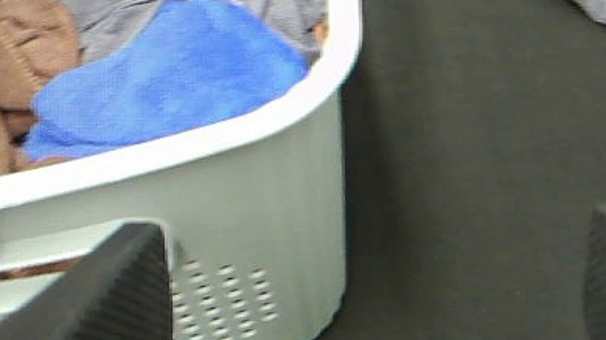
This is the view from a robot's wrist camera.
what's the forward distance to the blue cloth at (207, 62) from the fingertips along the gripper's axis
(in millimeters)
289 mm.

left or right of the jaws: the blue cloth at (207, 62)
Left.

